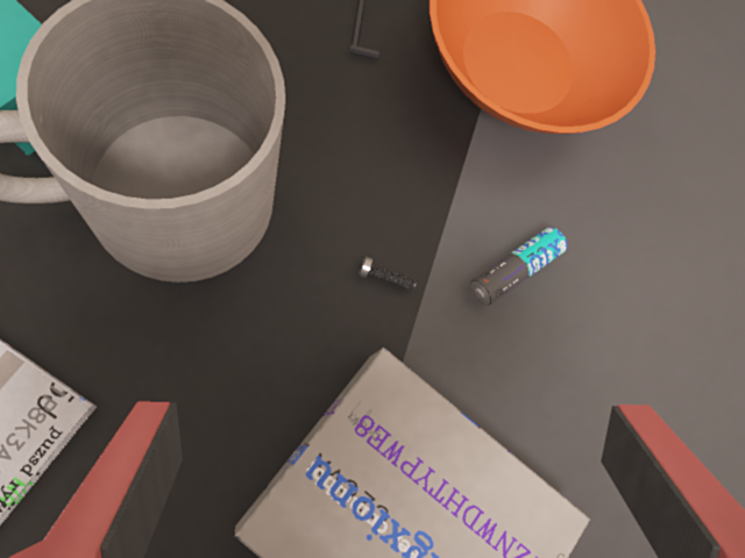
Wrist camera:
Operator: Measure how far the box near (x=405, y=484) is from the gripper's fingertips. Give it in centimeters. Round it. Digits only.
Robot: 12
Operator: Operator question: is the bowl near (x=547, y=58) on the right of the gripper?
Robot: Yes.
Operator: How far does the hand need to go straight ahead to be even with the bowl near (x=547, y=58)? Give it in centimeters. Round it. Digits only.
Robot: 24
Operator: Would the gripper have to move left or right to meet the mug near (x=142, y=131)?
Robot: left
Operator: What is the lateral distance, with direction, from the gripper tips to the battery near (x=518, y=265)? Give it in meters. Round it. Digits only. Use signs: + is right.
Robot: 0.07
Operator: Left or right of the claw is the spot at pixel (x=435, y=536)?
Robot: right
